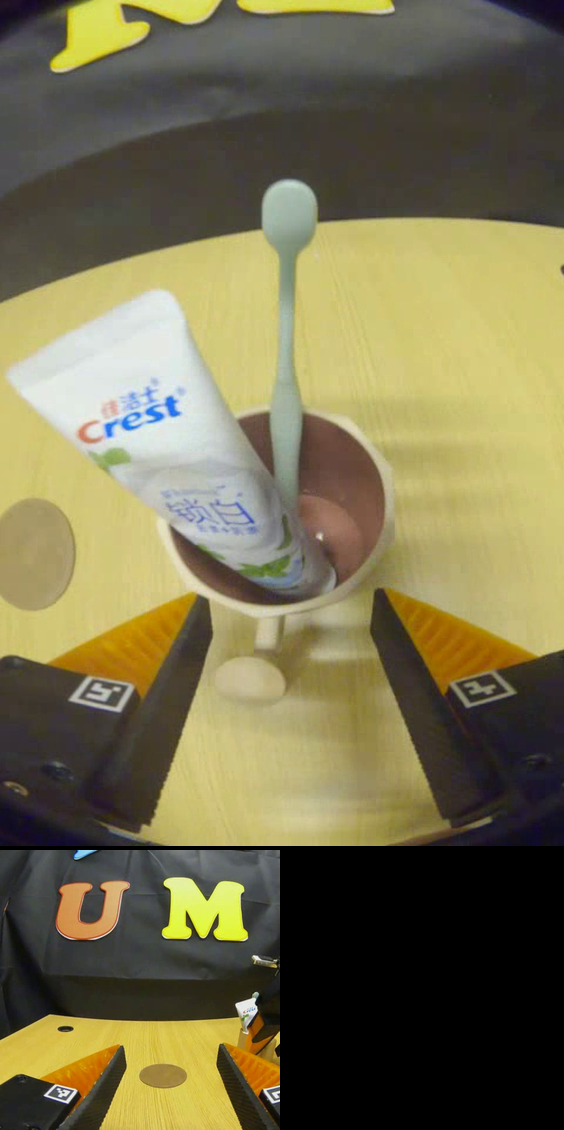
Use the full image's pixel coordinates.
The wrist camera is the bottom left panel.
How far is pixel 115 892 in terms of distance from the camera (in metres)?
0.624

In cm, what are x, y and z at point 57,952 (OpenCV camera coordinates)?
(-30.2, -14.3, 62.3)

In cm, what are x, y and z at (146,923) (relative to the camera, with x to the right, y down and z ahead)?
(1.9, -26.8, 63.4)

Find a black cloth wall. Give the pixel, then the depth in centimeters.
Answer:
(154,972), 64.0 centimeters

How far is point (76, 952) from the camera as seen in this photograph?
628 millimetres

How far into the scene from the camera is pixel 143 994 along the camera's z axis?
0.655 m

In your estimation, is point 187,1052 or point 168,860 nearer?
point 187,1052

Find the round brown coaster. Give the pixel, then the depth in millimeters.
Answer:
[163,1075], 318 millimeters

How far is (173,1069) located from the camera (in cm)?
34.0

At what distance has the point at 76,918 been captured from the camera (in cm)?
62.2

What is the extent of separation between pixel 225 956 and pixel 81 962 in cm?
52.1

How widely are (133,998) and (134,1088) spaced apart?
408 millimetres

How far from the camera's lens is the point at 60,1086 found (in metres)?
0.084

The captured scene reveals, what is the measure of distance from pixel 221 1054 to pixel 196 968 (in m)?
0.540

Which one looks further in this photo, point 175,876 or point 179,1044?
point 175,876

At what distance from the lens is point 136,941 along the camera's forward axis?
63.6 cm

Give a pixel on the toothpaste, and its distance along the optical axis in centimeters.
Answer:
[247,1012], 30.6 centimeters

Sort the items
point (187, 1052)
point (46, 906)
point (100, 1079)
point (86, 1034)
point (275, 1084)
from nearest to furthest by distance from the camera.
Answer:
point (275, 1084), point (100, 1079), point (187, 1052), point (86, 1034), point (46, 906)

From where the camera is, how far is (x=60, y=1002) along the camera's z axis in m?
0.663

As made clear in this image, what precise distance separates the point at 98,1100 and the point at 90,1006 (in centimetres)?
59.3
